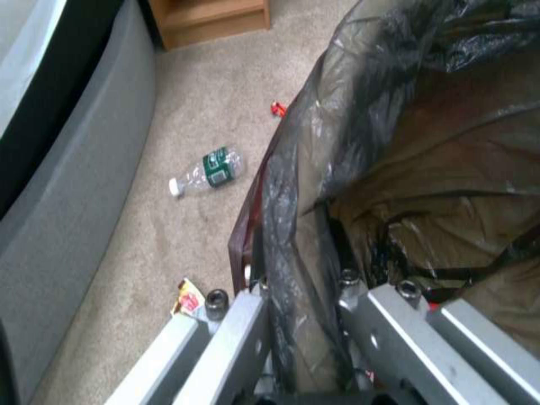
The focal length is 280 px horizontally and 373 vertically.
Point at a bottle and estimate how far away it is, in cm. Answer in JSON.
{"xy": [222, 166], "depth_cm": 67.5}
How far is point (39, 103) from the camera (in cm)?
50.2
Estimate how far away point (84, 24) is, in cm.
61.9
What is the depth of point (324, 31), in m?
0.95
